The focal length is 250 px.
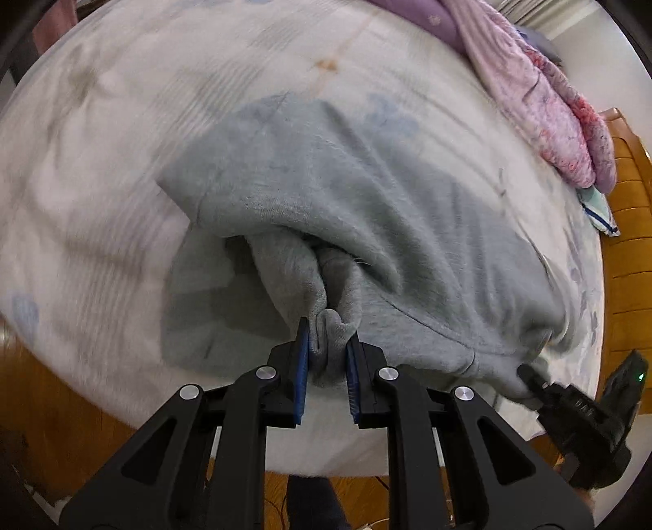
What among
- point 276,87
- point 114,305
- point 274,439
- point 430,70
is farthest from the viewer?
point 430,70

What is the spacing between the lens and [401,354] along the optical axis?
167 millimetres

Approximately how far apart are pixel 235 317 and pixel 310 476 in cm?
17.1

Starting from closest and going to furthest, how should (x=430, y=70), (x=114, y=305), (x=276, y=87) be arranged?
(x=114, y=305), (x=276, y=87), (x=430, y=70)

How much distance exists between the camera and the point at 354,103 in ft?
0.803

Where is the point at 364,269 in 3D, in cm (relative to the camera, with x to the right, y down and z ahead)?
(2.6, 0.5, 17.4)

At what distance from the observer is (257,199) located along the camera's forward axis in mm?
146

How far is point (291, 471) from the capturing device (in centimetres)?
16.8

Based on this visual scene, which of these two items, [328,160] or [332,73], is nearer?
[328,160]

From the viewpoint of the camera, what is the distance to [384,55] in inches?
11.42

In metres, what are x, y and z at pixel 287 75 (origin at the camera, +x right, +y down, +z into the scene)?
(-0.045, -0.215, 0.224)

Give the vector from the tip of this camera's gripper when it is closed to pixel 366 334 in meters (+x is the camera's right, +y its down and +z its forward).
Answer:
(0.026, 0.012, 0.029)

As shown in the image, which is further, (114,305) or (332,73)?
(332,73)

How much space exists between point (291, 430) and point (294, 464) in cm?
4.2

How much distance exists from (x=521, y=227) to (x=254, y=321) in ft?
1.389

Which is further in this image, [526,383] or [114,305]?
[526,383]

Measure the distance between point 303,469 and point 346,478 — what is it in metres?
0.048

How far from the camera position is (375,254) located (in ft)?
0.556

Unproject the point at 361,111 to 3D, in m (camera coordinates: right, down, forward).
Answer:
(0.039, -0.171, 0.245)

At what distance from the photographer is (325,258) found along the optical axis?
0.161 m

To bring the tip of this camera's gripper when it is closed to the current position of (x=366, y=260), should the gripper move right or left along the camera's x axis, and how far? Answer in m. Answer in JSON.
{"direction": "right", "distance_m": 0.027}

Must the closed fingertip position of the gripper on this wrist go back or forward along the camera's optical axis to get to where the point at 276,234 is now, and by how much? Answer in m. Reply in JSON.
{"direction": "forward", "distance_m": 0.026}

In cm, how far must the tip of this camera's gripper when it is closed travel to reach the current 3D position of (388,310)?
6.3

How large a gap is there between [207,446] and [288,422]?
0.028 metres

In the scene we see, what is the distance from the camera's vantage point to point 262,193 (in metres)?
0.149

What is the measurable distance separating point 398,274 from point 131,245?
0.697ft

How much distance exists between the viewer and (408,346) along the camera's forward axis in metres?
0.171
